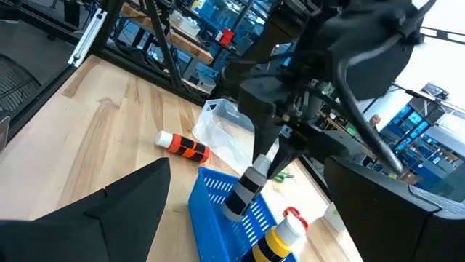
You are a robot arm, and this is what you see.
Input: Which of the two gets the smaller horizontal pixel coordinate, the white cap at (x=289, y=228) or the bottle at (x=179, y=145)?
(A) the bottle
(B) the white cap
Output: (A) the bottle
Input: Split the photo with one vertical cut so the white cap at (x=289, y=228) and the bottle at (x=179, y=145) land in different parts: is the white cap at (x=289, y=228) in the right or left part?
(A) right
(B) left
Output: (A) right
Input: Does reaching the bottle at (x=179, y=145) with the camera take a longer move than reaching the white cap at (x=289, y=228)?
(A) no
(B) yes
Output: (B) yes
